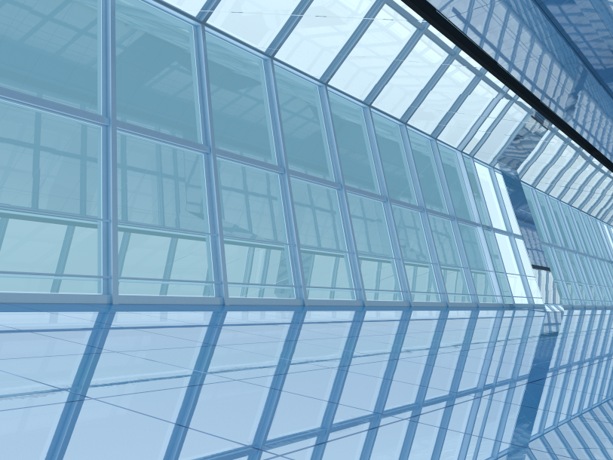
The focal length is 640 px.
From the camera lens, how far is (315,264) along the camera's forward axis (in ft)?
133

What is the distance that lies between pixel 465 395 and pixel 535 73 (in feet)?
21.6

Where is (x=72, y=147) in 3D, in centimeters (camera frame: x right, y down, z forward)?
(-1986, -680, 5440)

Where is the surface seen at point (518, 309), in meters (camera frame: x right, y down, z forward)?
(5.76, 2.03, 18.77)

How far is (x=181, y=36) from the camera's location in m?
52.0

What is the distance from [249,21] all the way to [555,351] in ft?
20.0

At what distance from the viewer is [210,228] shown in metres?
9.93

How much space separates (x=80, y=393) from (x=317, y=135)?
40.7 m

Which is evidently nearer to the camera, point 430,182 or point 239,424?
point 239,424

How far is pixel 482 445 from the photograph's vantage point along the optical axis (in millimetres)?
2947

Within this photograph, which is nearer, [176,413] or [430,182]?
[176,413]

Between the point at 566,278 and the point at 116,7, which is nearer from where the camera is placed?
the point at 566,278

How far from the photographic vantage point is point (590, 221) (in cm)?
3526

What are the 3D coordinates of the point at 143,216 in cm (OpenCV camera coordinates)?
(-1260, -111, 5108)

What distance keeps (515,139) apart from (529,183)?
11.2m

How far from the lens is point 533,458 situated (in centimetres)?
282

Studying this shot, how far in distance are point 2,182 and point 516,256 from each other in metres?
48.4

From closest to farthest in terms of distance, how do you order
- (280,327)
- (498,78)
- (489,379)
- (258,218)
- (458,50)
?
(489,379)
(280,327)
(458,50)
(498,78)
(258,218)

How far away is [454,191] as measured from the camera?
1546 inches

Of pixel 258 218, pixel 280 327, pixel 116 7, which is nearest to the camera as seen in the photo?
pixel 280 327

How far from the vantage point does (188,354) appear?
4663mm

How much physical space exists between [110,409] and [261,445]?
0.70m

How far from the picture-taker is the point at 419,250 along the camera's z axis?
37.0 metres
